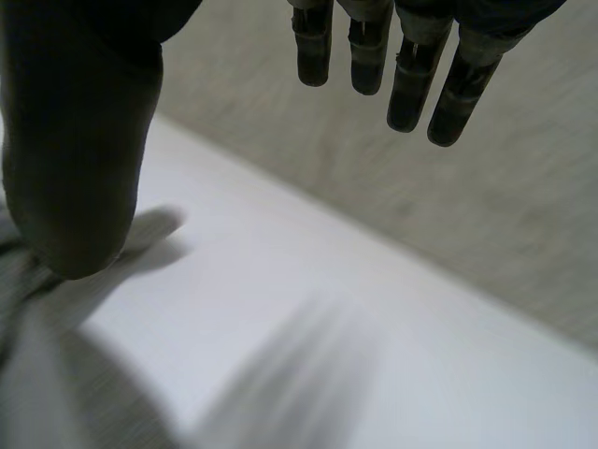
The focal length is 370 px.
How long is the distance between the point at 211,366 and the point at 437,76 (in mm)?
547

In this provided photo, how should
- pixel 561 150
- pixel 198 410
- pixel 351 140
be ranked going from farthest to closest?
1. pixel 351 140
2. pixel 561 150
3. pixel 198 410

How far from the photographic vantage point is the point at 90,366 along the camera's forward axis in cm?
36.4

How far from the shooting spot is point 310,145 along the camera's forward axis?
2.382 ft

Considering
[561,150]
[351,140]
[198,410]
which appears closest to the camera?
[198,410]

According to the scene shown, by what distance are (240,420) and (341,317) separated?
0.661 feet

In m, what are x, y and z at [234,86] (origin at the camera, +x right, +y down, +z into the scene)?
(-0.129, -0.282, 0.770)

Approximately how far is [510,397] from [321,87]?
0.581m

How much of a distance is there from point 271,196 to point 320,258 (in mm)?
176

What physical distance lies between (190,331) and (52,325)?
0.460 feet

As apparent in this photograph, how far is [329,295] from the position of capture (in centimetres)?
54.6

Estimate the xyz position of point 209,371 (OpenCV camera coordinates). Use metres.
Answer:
(-0.094, 0.164, 0.401)

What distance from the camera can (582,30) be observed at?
0.504 metres

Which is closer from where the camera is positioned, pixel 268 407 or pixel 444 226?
pixel 268 407

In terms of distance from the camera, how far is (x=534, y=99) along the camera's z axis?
54.9 centimetres

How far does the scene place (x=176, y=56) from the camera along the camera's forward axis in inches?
32.23

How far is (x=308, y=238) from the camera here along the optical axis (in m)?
0.639

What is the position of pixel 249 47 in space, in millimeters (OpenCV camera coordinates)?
(-91, -348, 733)

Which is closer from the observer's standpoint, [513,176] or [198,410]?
[198,410]

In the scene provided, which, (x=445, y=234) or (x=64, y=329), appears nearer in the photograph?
(x=64, y=329)

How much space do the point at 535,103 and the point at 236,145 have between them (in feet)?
1.804

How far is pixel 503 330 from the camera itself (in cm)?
59.9

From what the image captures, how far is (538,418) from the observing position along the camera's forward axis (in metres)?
0.487
